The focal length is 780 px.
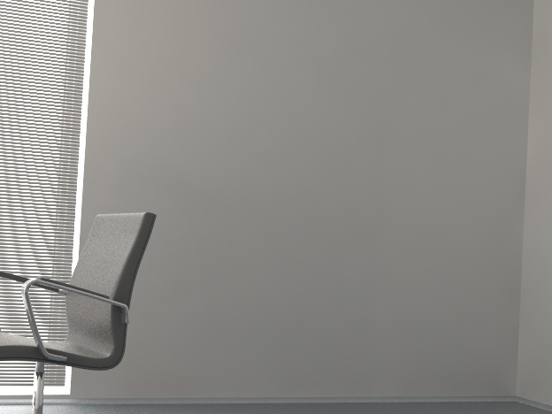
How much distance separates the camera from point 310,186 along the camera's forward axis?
5044 mm

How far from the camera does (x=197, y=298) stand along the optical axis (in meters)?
4.73

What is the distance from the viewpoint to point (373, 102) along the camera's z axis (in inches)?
206

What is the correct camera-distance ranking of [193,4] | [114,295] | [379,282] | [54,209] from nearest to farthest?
[114,295], [54,209], [193,4], [379,282]

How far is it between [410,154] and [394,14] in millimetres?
935

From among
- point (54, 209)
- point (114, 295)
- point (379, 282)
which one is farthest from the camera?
point (379, 282)

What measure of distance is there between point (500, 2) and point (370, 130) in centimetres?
140

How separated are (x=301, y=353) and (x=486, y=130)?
2046mm

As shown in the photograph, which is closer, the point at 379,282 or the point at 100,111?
the point at 100,111

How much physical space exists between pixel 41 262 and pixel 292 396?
69.7 inches

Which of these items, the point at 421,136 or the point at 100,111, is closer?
the point at 100,111

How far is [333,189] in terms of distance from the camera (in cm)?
510

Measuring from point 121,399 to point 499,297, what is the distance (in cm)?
271

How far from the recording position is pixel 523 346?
554 centimetres

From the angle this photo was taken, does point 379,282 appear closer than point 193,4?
No

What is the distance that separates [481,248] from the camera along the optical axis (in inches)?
217

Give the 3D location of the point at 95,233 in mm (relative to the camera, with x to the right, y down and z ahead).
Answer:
(-758, 113, 3268)

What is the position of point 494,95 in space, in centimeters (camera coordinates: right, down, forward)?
(153, -78, 560)

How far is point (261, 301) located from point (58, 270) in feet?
4.11

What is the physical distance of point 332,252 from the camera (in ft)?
16.7

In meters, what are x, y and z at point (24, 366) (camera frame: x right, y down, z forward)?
(-1.44, 0.91, 4.40)

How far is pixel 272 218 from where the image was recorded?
16.2 ft

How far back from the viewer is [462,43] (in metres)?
5.51
